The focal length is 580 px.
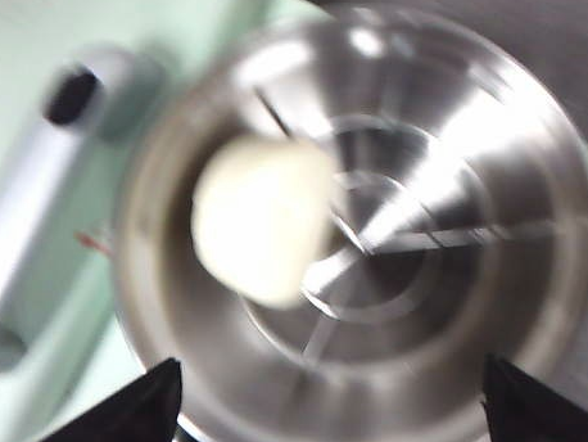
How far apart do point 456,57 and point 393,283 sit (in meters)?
0.09

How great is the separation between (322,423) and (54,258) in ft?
0.42

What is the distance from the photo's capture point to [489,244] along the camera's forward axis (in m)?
0.22

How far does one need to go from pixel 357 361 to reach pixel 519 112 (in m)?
0.11

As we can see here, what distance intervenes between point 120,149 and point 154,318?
0.08m

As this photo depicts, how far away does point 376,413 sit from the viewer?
0.20 metres

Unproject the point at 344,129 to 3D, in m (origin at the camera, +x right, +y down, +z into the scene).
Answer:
(0.019, -0.035, 0.218)

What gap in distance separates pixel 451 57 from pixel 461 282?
86 millimetres

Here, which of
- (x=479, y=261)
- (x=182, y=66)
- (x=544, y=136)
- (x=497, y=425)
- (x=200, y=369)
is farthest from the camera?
(x=182, y=66)

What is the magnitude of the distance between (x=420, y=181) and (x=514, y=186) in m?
0.04

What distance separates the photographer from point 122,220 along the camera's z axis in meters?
0.19

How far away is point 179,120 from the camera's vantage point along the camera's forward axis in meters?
0.18

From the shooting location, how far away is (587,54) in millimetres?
312

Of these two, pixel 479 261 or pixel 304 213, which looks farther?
pixel 479 261

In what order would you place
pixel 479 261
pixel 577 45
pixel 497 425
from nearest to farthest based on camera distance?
pixel 497 425 < pixel 479 261 < pixel 577 45

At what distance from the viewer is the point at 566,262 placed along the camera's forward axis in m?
0.18

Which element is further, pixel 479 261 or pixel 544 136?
pixel 479 261

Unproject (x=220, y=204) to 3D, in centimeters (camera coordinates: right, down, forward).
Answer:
(-2.5, -0.6, 20.2)

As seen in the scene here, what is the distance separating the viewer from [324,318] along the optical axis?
0.23m

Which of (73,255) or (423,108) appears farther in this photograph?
(73,255)

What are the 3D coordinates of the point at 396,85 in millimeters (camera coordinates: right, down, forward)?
(36, -47, 201)

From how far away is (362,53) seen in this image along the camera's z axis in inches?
7.60

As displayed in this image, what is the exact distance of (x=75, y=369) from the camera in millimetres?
268
